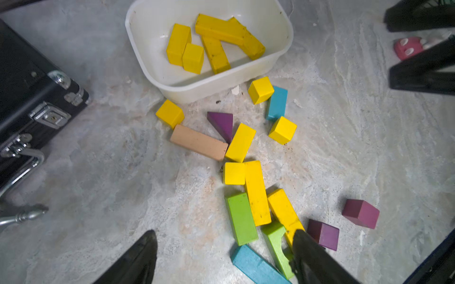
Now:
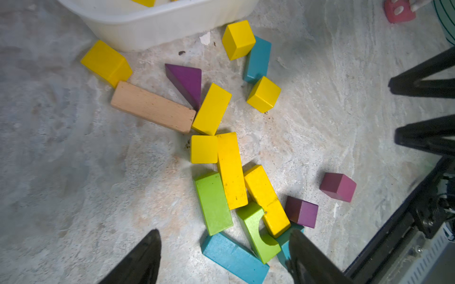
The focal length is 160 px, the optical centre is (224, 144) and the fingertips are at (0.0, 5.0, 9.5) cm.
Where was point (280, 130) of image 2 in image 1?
[299, 159]
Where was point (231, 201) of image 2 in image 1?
[256, 218]
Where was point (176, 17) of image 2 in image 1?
[216, 82]
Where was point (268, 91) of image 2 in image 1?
[285, 127]
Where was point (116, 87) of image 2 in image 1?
[174, 129]
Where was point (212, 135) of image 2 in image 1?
[241, 162]
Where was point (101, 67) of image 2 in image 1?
[167, 117]
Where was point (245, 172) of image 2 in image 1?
[268, 194]
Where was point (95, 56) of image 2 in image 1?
[164, 110]
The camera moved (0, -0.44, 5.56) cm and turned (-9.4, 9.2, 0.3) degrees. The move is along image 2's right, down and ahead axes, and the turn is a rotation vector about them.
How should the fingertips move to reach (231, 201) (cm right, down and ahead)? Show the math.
Match in image 1: (256, 218)
Lens distortion: small, but non-square pixels can throw off triangulation
Estimated depth ≈ 20.0 cm
Right of the camera ≈ 0.8 cm
Down from the camera ≈ 6.6 cm
Offset = (right, down, depth) - fingertips = (0.8, 6.6, 20.0) - (0.0, 5.0, 9.5) = (0.8, 1.6, 10.5) cm
Between the fingers? no
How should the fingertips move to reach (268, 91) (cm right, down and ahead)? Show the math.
Match in image 1: (285, 127)
Lens distortion: small, but non-square pixels can throw off triangulation
Estimated depth ≈ 20.8 cm
Right of the camera ≈ 5.7 cm
Down from the camera ≈ -6.5 cm
Offset = (right, down, depth) - fingertips = (5.7, -6.5, 20.8) - (0.0, 5.0, 9.5) = (5.7, -11.5, 11.3) cm
Between the fingers? no
